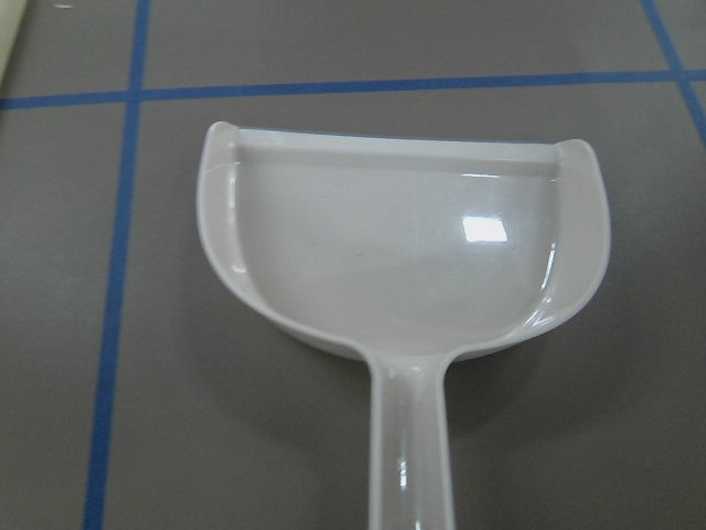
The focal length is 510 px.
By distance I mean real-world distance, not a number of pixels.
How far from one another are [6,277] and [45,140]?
0.099 meters

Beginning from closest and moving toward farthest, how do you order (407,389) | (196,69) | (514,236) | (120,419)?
1. (407,389)
2. (120,419)
3. (514,236)
4. (196,69)

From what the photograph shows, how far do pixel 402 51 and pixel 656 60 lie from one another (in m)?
0.190

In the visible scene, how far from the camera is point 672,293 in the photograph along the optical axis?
12.07 inches

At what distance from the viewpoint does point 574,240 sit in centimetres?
31.8

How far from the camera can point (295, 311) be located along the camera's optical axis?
0.298 metres

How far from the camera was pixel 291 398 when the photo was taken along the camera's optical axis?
280 millimetres

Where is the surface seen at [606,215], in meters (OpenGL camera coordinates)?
(0.160, 0.033, -0.325)

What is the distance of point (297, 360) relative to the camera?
0.288 m

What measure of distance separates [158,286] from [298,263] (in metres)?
0.084

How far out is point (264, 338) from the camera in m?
0.293

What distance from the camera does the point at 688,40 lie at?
1.273ft

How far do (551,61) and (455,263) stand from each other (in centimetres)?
18.3

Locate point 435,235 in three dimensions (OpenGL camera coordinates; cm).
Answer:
(5.0, 2.0, -31.7)

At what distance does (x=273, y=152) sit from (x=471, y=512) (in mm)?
239

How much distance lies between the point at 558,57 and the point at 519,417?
0.264 meters

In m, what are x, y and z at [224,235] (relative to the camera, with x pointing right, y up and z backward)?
(-0.078, 0.020, -0.310)

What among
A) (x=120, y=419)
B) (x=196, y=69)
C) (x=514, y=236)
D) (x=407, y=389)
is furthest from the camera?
(x=196, y=69)

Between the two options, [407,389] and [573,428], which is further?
[573,428]

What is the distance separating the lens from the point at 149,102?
1.176 feet

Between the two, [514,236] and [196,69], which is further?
[196,69]

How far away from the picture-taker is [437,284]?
0.305 m

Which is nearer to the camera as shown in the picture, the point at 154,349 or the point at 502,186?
the point at 154,349
